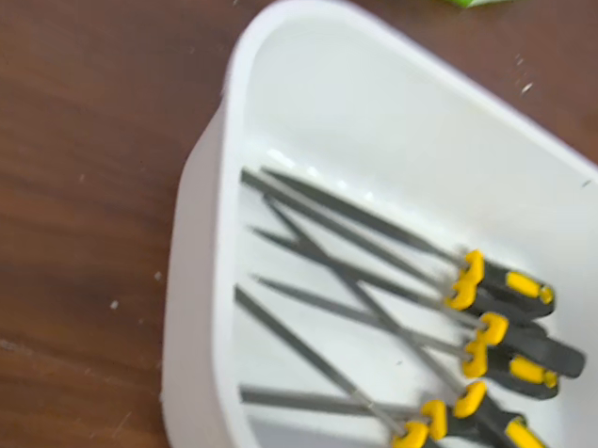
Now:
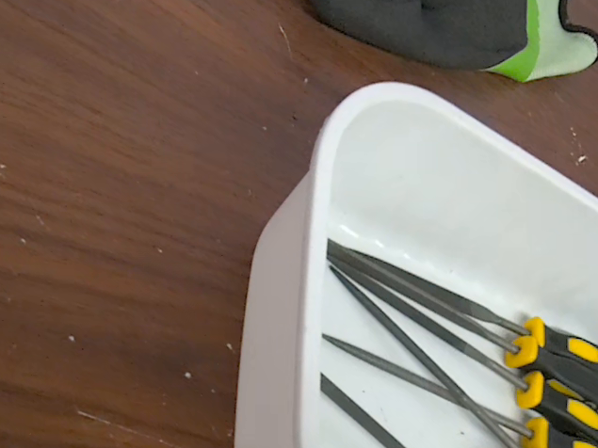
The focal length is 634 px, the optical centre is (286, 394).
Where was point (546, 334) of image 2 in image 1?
[485, 267]
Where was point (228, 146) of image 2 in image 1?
[154, 70]
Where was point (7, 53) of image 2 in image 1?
out of view
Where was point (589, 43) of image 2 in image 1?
out of view
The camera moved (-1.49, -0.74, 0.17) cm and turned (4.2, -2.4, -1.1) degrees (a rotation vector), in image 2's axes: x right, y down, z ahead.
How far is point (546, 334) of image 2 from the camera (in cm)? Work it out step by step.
In image 1: (485, 267)
Lens distortion: small, but non-square pixels can throw off triangulation
Depth ≈ 30.6 cm
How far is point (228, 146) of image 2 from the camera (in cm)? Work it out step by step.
In image 1: (154, 70)
Lens distortion: small, but non-square pixels can throw off triangulation
Depth ≈ 24.8 cm
